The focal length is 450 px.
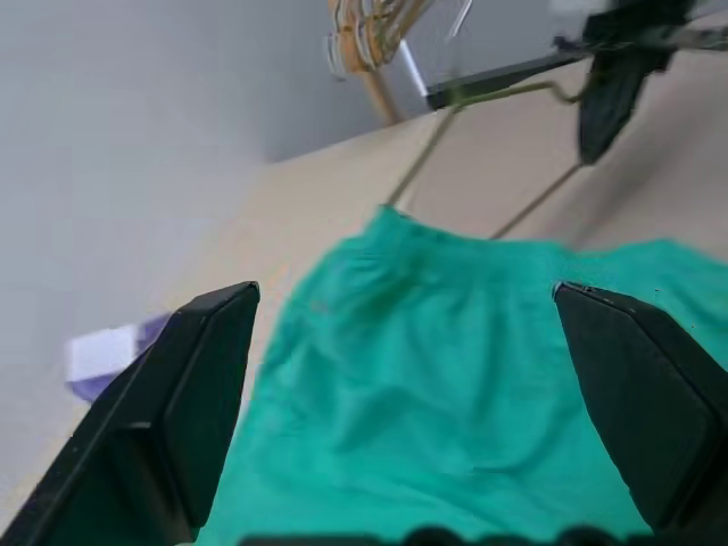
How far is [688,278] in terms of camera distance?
26.8 cm

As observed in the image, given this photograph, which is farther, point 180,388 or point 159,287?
point 159,287

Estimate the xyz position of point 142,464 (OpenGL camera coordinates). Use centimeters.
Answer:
(-3.0, -2.6, -6.1)

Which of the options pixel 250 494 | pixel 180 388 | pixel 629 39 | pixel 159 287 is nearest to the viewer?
pixel 180 388

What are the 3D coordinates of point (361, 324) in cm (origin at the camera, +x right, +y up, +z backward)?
(0.0, -3.9, -35.8)

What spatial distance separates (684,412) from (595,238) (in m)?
0.331

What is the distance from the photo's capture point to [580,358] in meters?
0.093

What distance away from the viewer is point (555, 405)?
257 millimetres

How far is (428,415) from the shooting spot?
0.959 feet

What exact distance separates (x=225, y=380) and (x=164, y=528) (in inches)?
0.97

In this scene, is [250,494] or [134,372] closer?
[134,372]

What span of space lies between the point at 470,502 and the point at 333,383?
13.5 cm

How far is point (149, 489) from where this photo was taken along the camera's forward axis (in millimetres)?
63

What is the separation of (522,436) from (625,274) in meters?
0.129

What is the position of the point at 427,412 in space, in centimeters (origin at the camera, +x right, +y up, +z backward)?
(4.4, -9.0, -29.4)

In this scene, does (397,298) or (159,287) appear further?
(159,287)

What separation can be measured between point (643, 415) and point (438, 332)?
25.7 centimetres

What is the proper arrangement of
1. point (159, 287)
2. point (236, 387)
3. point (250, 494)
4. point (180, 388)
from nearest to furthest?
point (180, 388) < point (236, 387) < point (250, 494) < point (159, 287)

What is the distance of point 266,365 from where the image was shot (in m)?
0.417

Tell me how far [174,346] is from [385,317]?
0.288 metres

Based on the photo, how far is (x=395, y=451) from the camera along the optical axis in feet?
0.954

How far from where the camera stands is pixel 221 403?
0.256 feet

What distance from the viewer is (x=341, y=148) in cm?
78.1
